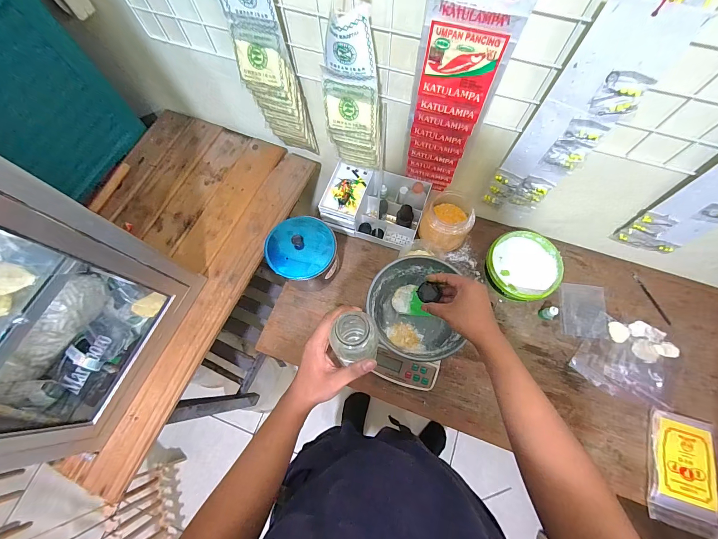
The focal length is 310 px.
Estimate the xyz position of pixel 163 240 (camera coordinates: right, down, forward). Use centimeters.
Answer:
(-43.6, -6.4, 69.7)

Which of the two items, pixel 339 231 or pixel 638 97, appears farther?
pixel 339 231

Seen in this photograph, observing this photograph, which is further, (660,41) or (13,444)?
(13,444)

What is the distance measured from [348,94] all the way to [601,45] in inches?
13.18

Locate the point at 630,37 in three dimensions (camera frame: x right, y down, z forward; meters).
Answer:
(0.300, -0.257, 0.347)

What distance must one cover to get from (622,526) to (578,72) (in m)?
0.501

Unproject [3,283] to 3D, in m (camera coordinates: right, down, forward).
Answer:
(-0.445, 0.018, 0.392)

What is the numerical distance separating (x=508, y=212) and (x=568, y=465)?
19.77 inches

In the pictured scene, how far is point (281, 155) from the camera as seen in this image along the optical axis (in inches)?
30.76

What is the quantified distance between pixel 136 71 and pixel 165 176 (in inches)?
9.93

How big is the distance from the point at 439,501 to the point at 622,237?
0.638 meters

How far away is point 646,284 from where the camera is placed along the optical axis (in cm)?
71.7

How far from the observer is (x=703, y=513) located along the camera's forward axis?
1.826 feet

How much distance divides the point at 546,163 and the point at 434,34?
0.285m

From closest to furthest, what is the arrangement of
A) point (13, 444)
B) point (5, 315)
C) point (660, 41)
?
1. point (660, 41)
2. point (5, 315)
3. point (13, 444)

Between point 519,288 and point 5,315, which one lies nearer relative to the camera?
point 5,315

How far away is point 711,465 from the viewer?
585mm

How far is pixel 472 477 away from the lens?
119.0 cm

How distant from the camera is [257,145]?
2.560 ft

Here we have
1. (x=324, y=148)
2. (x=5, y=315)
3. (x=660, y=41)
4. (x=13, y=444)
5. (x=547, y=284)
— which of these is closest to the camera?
(x=660, y=41)

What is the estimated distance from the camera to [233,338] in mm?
1044

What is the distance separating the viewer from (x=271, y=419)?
0.418m

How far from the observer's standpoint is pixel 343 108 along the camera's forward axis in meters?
0.532
